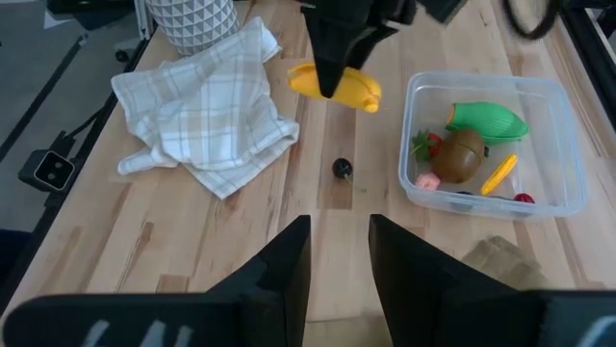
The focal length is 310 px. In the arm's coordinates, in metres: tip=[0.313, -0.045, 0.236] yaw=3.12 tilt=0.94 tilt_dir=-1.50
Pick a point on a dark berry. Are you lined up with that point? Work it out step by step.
Dark berry: at (341, 168)
Spot straight below the gripper: (353, 322)
Gap right in the picture ~ -0.005 m
Gap up in the picture ~ 0.173 m
Picture right, in the arm's axes = (cos(yaw), sin(yaw)) = (cos(3.12), sin(3.12)) = (-1.000, 0.022)
Picture up, in the arm's axes = (-sin(yaw), cos(yaw)) = (-0.022, -1.000)
Move = gap right * picture right + gap up * picture up = -0.005 * (-1.000, 0.022) + 0.173 * (-0.022, -1.000) = (0.001, -0.173) m
New position = tip + move = (0.313, -0.045) + (0.001, -0.173) = (0.314, -0.218) m
Distance to move = sqrt(0.001**2 + (-0.173)**2) = 0.173 m
Lined up (within 0.02 m)? 0.173 >= 0.02, so no
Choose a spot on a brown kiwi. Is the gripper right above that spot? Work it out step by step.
Brown kiwi: at (456, 162)
Spot straight below the gripper: (353, 322)
Gap right in the picture ~ 0.122 m
Gap up in the picture ~ 0.152 m
Picture right, in the arm's axes = (cos(yaw), sin(yaw)) = (cos(3.12), sin(3.12)) = (-1.000, 0.022)
Picture up, in the arm's axes = (-sin(yaw), cos(yaw)) = (-0.022, -1.000)
Move = gap right * picture right + gap up * picture up = 0.122 * (-1.000, 0.022) + 0.152 * (-0.022, -1.000) = (-0.125, -0.149) m
New position = tip + move = (0.313, -0.045) + (-0.125, -0.149) = (0.188, -0.194) m
Distance to move = sqrt((-0.125)**2 + (-0.149)**2) = 0.194 m
Lined up (within 0.02 m)? 0.194 >= 0.02, so no
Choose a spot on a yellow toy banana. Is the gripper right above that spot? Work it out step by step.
Yellow toy banana: at (358, 91)
Spot straight below the gripper: (353, 322)
Gap right in the picture ~ 0.016 m
Gap up in the picture ~ 0.169 m
Picture right, in the arm's axes = (cos(yaw), sin(yaw)) = (cos(3.12), sin(3.12)) = (-1.000, 0.022)
Picture up, in the arm's axes = (-sin(yaw), cos(yaw)) = (-0.022, -1.000)
Move = gap right * picture right + gap up * picture up = 0.016 * (-1.000, 0.022) + 0.169 * (-0.022, -1.000) = (-0.020, -0.169) m
New position = tip + move = (0.313, -0.045) + (-0.020, -0.169) = (0.293, -0.214) m
Distance to move = sqrt((-0.020)**2 + (-0.169)**2) = 0.170 m
Lined up (within 0.02 m)? 0.170 >= 0.02, so no
